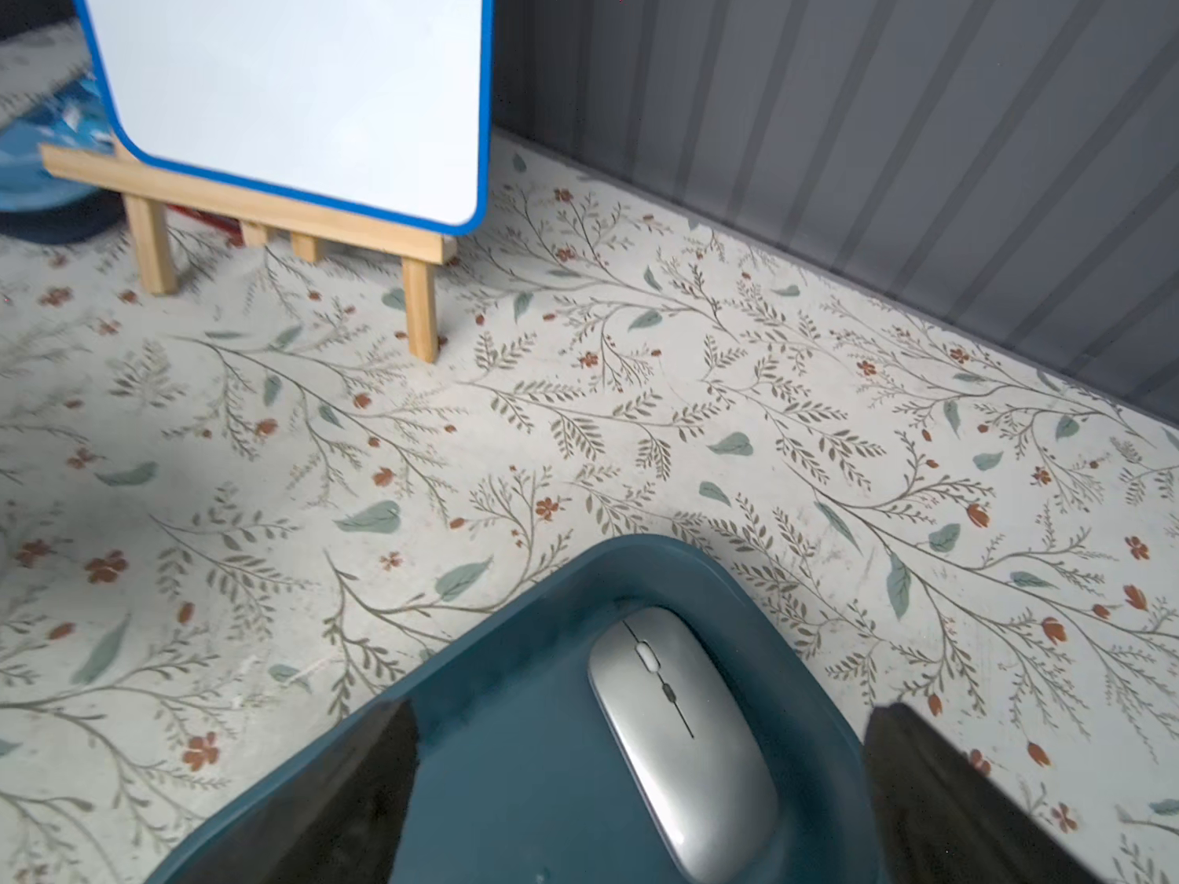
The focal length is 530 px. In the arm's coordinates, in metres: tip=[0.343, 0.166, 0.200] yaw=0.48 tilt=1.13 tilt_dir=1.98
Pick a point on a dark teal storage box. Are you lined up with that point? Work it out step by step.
Dark teal storage box: pixel (503, 781)
Spot straight below the gripper: (589, 813)
Gap right in the image ≈ -0.040 m
Gap up in the image ≈ 0.010 m
Image right, in the arm's axes = (cos(yaw), sin(yaw)) = (cos(0.48), sin(0.48)) = (0.887, 0.462)
Image up, in the arm's axes = (-sin(yaw), cos(yaw)) = (-0.462, 0.887)
Move = gap right × image right + gap up × image up = -0.040 × (0.887, 0.462) + 0.010 × (-0.462, 0.887) = (-0.040, -0.010) m
New position = tip + move = (0.343, 0.166) + (-0.040, -0.010) = (0.303, 0.156) m
Distance to move = √((-0.040)² + (-0.010)²) = 0.041 m
Lined up (within 0.02 m)? 0.041 ≥ 0.02, so no
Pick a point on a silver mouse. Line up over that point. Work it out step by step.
Silver mouse: pixel (683, 742)
Spot straight below the gripper: (589, 813)
Gap right in the image ≈ 0.039 m
Gap up in the image ≈ 0.024 m
Image right, in the arm's axes = (cos(yaw), sin(yaw)) = (cos(0.48), sin(0.48)) = (0.887, 0.462)
Image up, in the arm's axes = (-sin(yaw), cos(yaw)) = (-0.462, 0.887)
Move = gap right × image right + gap up × image up = 0.039 × (0.887, 0.462) + 0.024 × (-0.462, 0.887) = (0.024, 0.039) m
New position = tip + move = (0.343, 0.166) + (0.024, 0.039) = (0.367, 0.205) m
Distance to move = √(0.024² + 0.039²) = 0.046 m
Already lined up (within 0.02 m)? 0.046 ≥ 0.02, so no
